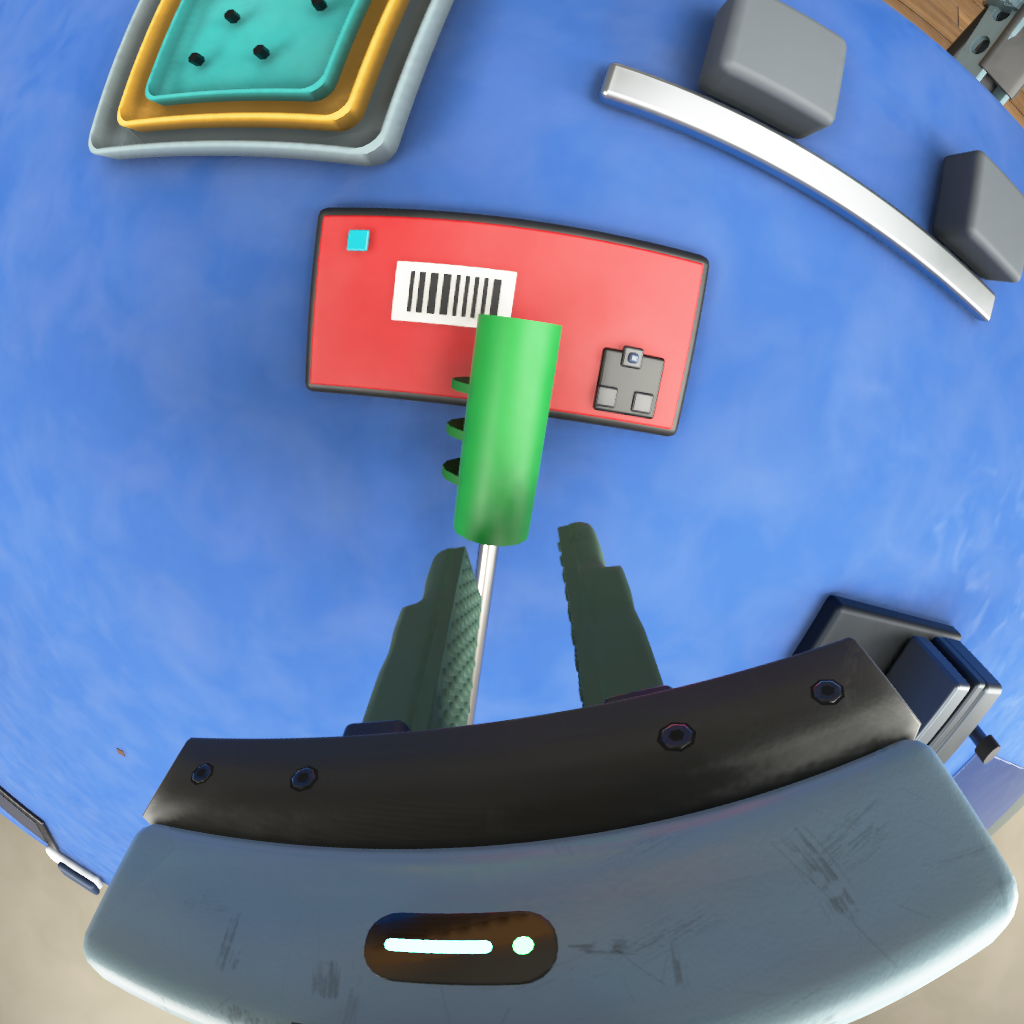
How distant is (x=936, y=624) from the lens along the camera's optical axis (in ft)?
0.76

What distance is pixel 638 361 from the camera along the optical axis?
17.1cm

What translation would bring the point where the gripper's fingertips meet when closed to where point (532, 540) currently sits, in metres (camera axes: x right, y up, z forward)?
(0.007, 0.004, 0.063)

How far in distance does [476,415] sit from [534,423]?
0.02 meters

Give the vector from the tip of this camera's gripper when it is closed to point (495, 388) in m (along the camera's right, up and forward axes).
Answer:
(-0.007, 0.052, -0.012)

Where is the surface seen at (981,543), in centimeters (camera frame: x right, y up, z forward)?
(29.9, -2.0, 21.6)

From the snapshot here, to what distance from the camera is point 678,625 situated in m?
0.23

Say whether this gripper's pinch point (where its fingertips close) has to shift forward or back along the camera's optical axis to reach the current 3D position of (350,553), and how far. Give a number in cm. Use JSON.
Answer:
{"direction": "forward", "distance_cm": 6.6}

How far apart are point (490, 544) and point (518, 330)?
66 millimetres

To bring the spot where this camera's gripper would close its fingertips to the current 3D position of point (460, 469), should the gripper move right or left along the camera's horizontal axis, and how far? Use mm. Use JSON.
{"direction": "left", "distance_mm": 18}

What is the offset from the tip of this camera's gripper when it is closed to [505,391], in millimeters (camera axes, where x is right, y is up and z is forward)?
(-4, 50, -12)

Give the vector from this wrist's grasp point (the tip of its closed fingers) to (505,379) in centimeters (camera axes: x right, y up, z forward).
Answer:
(-0.4, 5.4, -1.3)

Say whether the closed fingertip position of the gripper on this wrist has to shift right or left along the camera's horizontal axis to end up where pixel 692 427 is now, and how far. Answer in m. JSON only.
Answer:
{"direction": "right", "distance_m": 0.072}

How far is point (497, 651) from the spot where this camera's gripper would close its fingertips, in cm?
10.3

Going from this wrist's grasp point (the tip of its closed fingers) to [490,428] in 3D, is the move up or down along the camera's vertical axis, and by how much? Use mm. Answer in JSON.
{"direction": "up", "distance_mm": 40}

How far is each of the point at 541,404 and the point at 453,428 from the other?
31 millimetres

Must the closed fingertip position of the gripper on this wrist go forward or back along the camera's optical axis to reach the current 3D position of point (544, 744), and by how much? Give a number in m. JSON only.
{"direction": "back", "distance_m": 0.094}

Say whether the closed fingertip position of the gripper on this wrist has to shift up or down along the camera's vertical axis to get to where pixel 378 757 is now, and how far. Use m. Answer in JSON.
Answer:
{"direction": "down", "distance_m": 0.018}

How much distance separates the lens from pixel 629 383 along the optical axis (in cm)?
17.5

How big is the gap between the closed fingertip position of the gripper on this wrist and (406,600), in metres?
0.10
